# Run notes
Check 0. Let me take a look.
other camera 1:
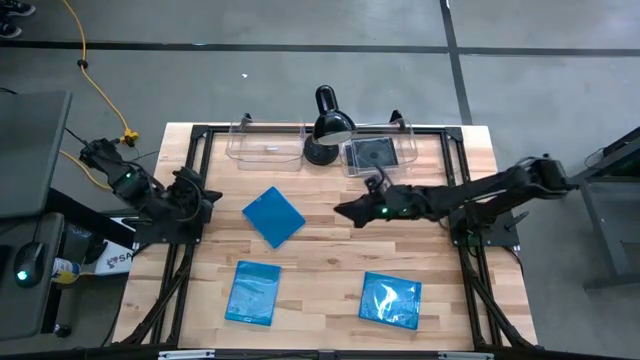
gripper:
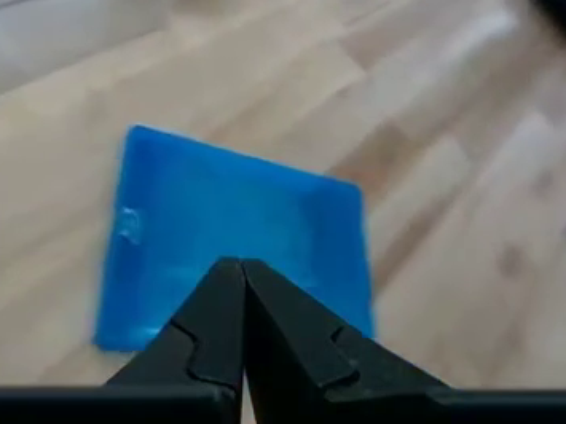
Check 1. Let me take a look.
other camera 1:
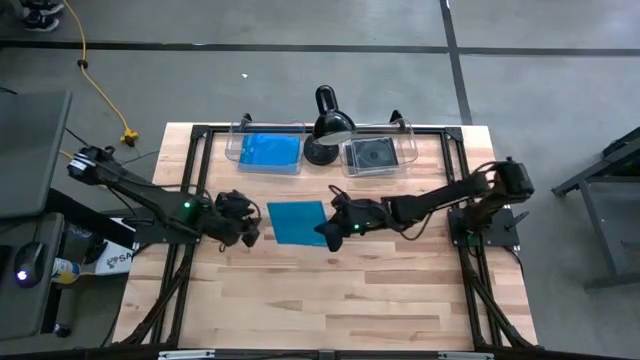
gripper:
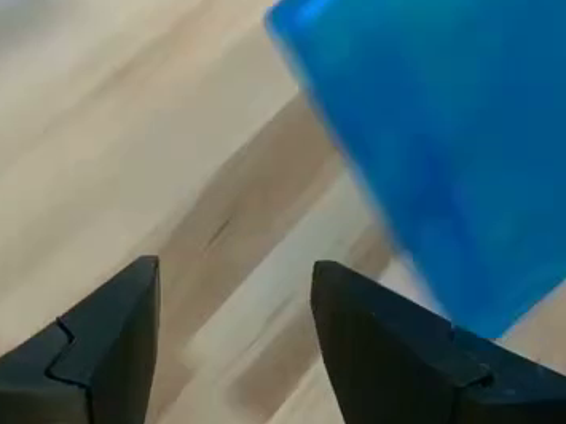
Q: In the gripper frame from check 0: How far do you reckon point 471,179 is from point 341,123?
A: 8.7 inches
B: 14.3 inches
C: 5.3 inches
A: C
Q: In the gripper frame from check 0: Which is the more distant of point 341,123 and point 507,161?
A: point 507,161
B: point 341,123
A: A
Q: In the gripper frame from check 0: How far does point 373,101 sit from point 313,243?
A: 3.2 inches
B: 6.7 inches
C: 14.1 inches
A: B
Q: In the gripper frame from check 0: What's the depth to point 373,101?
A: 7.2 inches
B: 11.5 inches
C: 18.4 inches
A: C
